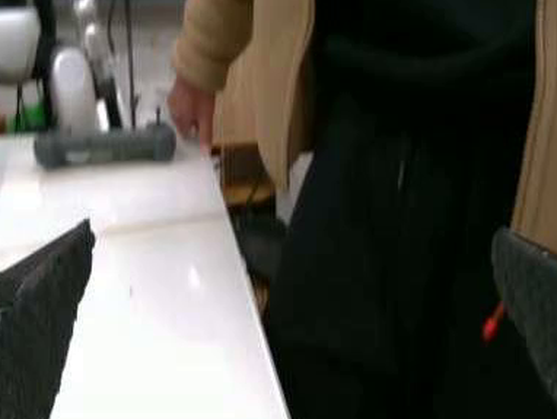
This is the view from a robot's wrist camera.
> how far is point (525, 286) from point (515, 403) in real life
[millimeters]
329mm.
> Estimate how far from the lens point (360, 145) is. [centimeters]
44.7cm.
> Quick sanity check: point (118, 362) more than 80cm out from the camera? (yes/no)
No.
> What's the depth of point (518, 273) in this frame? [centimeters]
11.8cm.
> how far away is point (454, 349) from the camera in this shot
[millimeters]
419mm.
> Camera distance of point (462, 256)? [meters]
0.402m.
